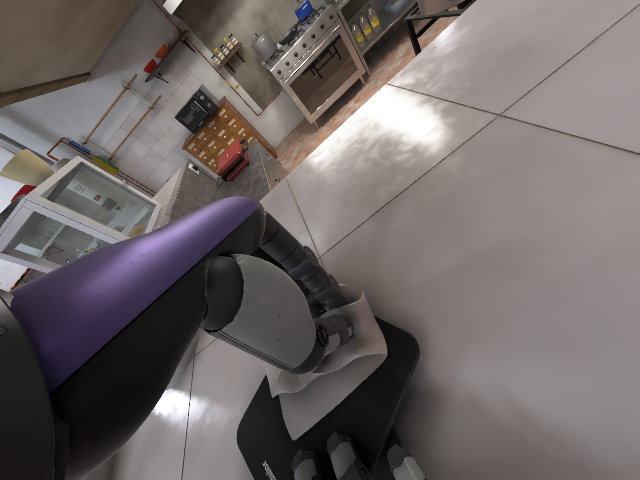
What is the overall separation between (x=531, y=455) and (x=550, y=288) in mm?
129

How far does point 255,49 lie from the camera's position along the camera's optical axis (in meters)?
2.899

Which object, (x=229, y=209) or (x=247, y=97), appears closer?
(x=229, y=209)

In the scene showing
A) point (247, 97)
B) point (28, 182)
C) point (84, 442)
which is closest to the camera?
point (84, 442)

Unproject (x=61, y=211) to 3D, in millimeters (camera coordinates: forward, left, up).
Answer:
(958, 1029, 113)

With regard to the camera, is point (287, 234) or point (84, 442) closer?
point (84, 442)

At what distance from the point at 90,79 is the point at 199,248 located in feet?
14.050

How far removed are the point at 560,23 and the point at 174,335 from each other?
598 mm

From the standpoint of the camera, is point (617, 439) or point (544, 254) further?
point (544, 254)

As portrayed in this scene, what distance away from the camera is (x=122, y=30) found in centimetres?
269.8

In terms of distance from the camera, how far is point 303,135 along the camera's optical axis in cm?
347.6

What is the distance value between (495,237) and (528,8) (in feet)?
1.477

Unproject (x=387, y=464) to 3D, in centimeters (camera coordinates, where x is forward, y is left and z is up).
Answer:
(21.7, -6.1, -20.3)

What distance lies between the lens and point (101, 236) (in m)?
1.063

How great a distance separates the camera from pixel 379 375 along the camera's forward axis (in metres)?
0.242

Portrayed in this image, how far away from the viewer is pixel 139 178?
144.24 inches

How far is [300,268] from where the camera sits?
25.0cm

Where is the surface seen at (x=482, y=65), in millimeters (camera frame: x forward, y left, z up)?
(406, -274, 294)

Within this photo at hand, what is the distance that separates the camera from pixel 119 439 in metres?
0.079

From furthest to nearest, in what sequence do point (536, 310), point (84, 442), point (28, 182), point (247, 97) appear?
point (247, 97)
point (28, 182)
point (536, 310)
point (84, 442)

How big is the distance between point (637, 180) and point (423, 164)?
0.691ft

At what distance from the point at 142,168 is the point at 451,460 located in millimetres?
4547

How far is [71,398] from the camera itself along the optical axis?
64mm
